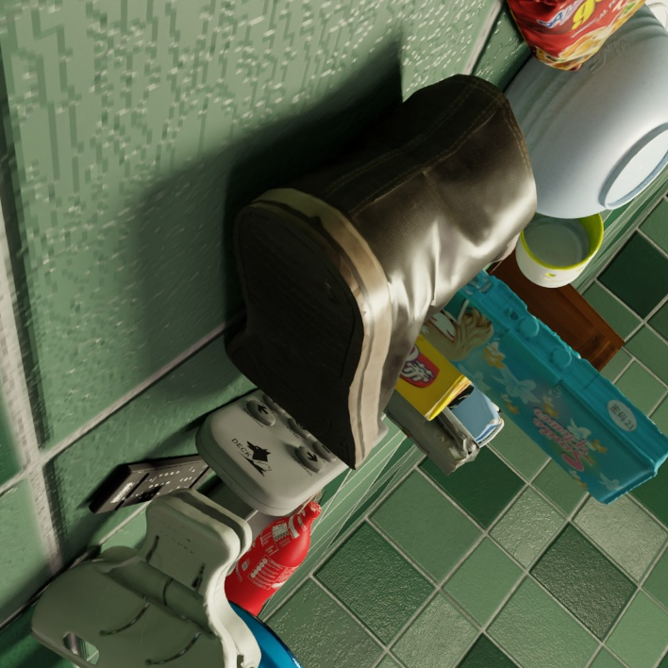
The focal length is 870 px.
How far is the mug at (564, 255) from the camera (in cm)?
90.3
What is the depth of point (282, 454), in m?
0.545
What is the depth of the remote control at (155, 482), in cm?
51.5
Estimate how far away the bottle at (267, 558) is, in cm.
71.5
